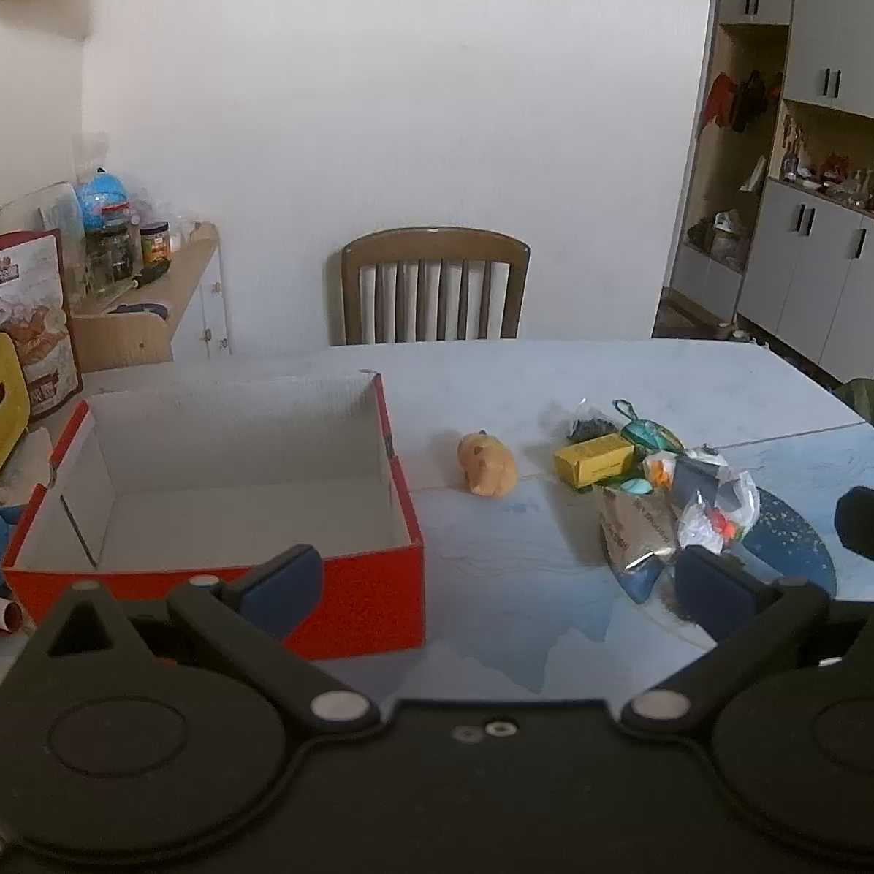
Taking the yellow plush toy at column 487, row 463 as reference, the box at column 175, row 483 appears on the left side in the photo.
For the yellow carton at column 585, row 463 to get to the box at column 175, row 483, it must be dragged across the image to the left.
